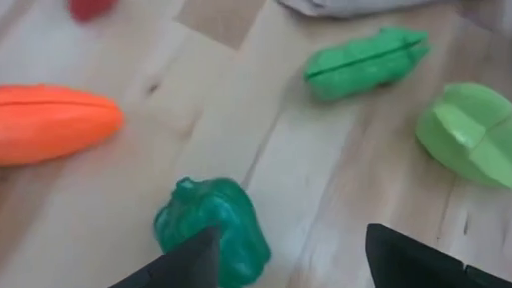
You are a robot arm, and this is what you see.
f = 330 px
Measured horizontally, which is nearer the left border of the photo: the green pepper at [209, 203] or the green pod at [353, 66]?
the green pepper
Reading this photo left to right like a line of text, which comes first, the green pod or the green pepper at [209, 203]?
the green pepper
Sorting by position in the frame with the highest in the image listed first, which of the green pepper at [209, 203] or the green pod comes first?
the green pod
